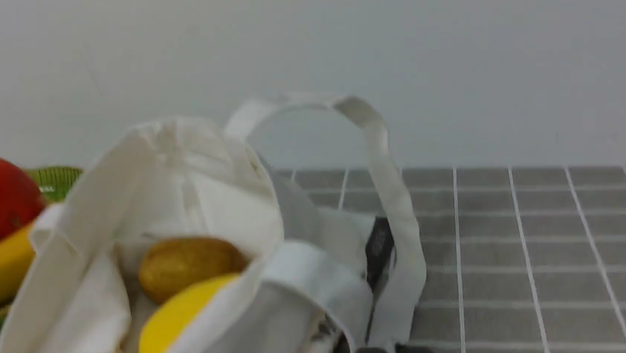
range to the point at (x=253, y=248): 18.6 in.
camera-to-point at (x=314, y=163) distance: 25.1 in.
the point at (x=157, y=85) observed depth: 24.3 in.
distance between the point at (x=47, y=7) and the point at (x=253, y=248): 11.3 in.
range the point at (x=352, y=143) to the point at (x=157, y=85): 7.1 in.
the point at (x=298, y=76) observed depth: 23.3 in.
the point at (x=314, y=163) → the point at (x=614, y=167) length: 10.7 in.
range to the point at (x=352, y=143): 24.4 in.
